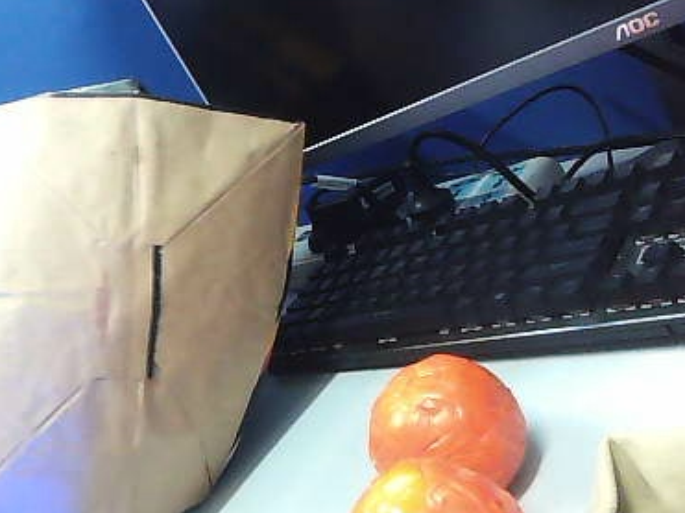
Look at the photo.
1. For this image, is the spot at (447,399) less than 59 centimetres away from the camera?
yes
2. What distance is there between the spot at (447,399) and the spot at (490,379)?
28 millimetres or so.
